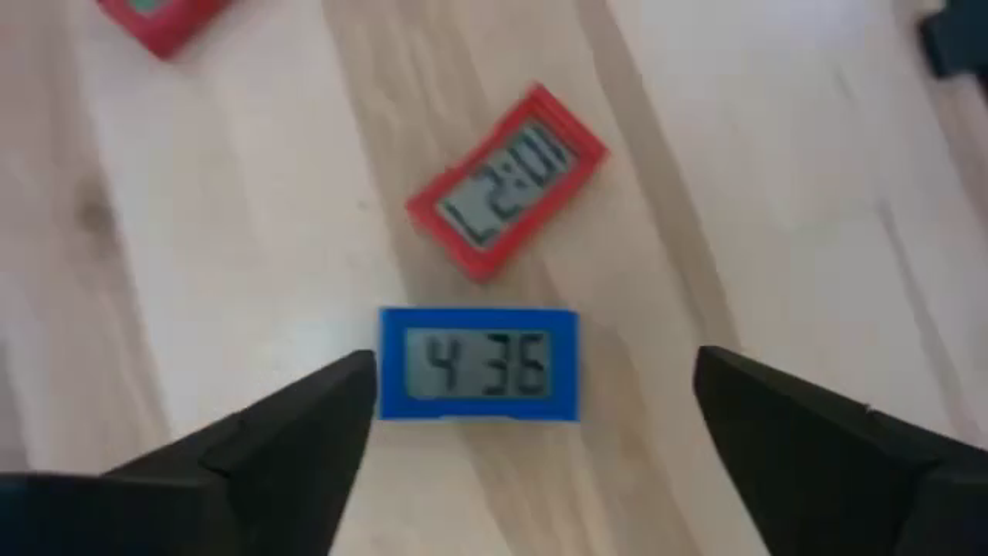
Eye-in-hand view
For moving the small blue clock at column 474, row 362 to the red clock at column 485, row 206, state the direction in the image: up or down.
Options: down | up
up
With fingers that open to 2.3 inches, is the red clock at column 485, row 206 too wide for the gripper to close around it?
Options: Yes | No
No
